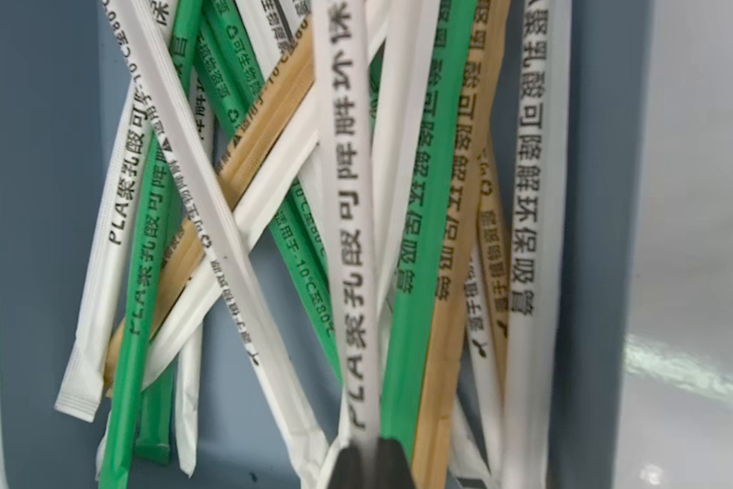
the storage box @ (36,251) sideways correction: left: 11.4 centimeters
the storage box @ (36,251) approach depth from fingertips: 7.4 centimeters
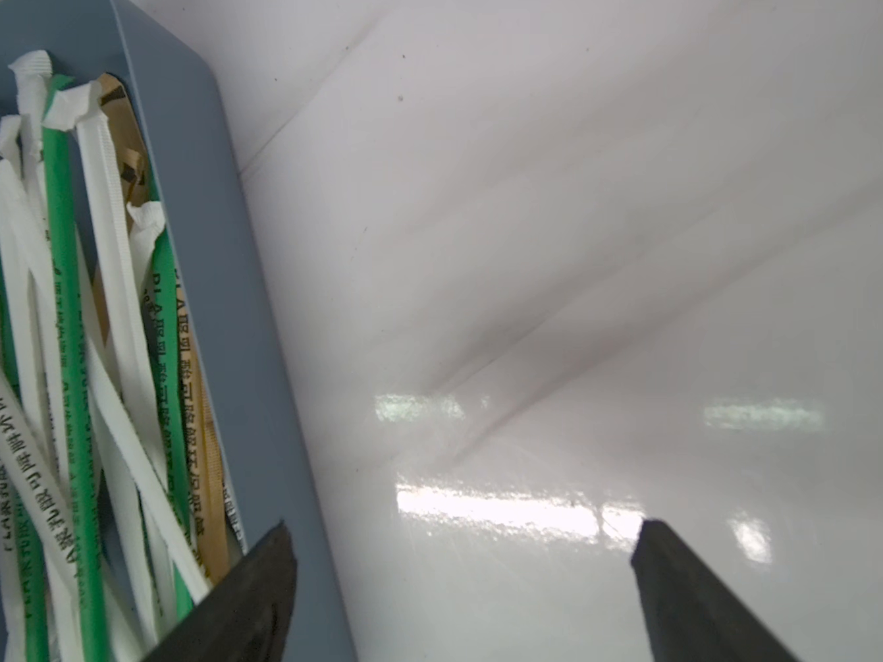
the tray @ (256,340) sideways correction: left: 7.4 centimeters
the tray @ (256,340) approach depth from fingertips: 7.2 centimeters
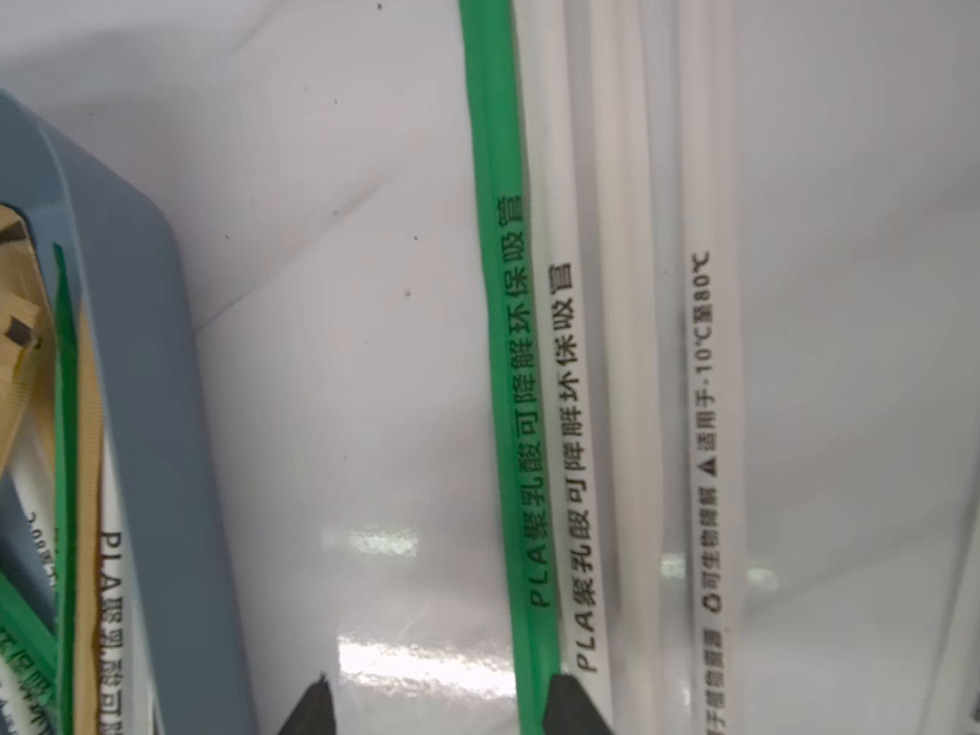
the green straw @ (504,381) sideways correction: right: 1.5 centimeters
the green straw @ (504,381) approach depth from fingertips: 5.8 centimeters
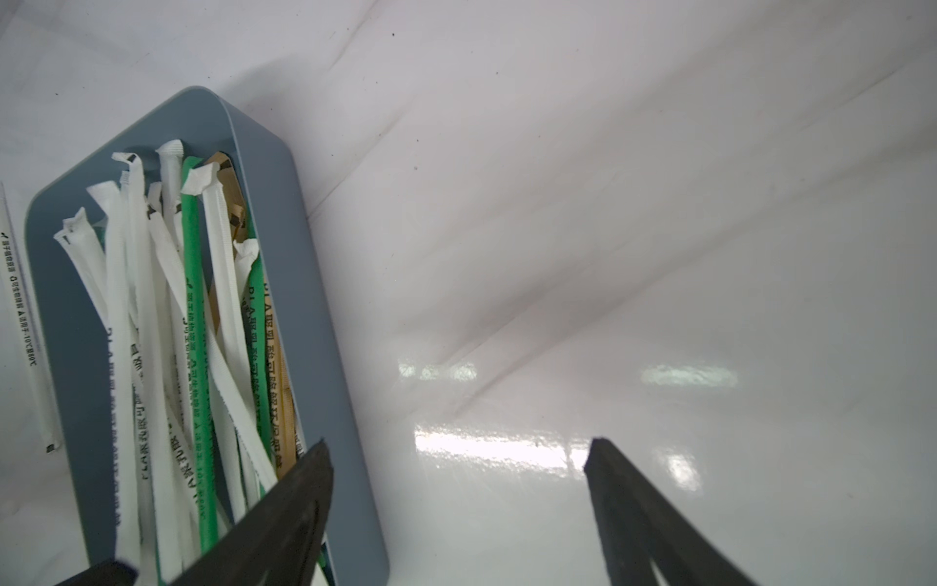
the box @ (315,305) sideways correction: left: 7.7 centimeters
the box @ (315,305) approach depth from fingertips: 8.6 centimeters
